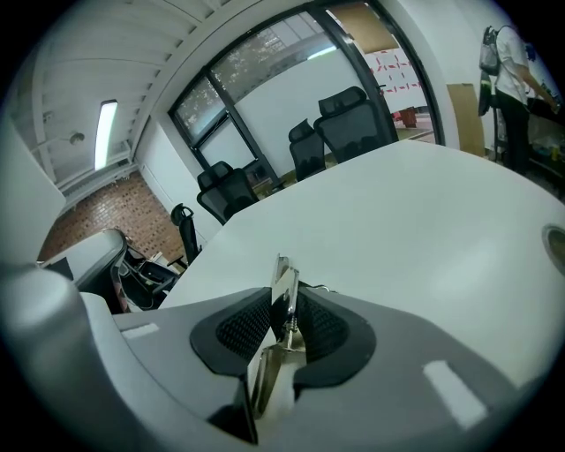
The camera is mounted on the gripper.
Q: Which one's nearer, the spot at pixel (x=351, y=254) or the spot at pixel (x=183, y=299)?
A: The spot at pixel (x=351, y=254)
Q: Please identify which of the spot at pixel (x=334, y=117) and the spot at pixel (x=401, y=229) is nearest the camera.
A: The spot at pixel (x=401, y=229)
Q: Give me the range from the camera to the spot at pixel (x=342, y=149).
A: ~85.1 centimetres
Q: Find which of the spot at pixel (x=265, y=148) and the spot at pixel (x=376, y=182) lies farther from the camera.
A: The spot at pixel (x=265, y=148)
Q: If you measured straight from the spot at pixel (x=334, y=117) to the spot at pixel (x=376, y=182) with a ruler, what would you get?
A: ~85.3 centimetres
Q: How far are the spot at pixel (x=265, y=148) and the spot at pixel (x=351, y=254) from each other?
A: ~180.5 centimetres
